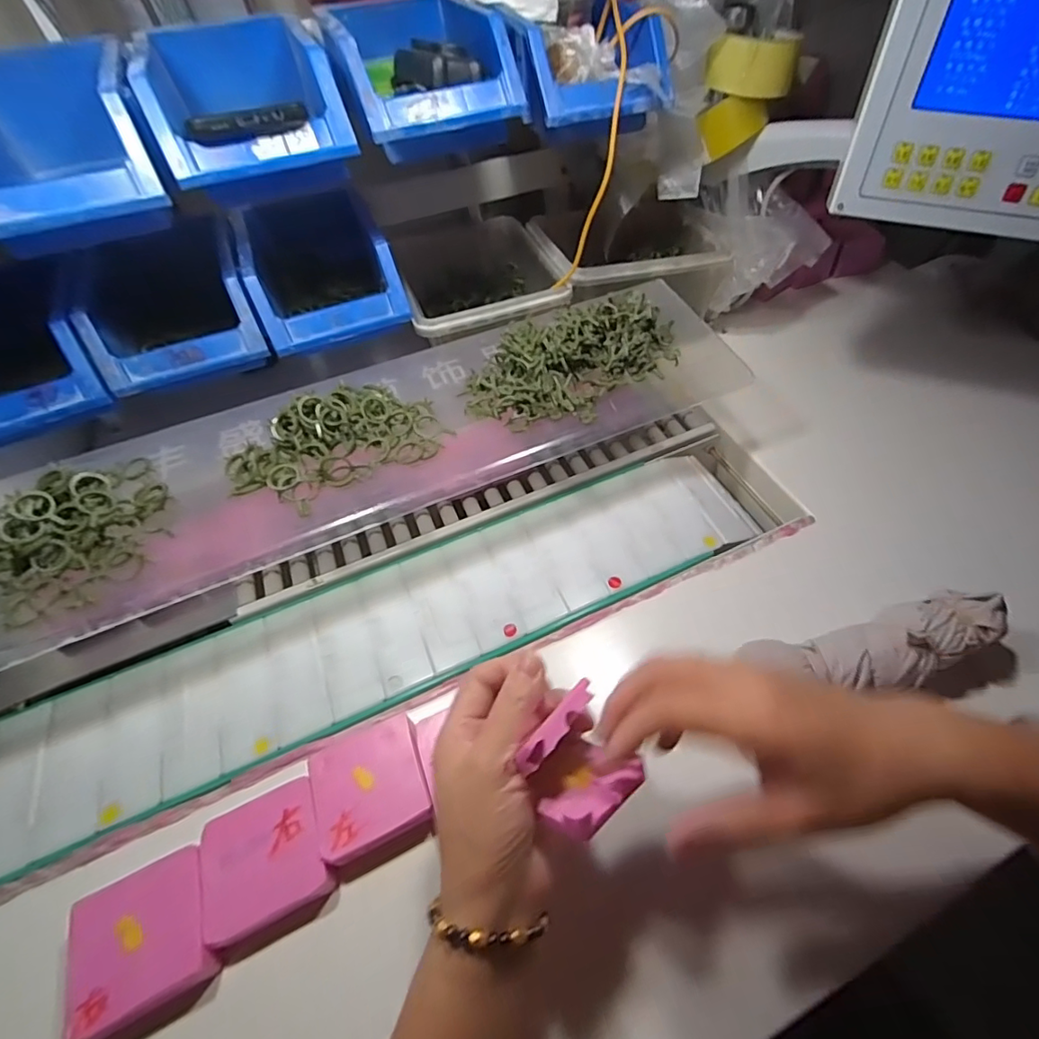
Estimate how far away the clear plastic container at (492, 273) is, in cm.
59.3
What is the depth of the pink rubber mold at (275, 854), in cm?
32.6
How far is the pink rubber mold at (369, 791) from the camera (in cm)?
34.7
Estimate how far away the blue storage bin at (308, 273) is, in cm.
50.1
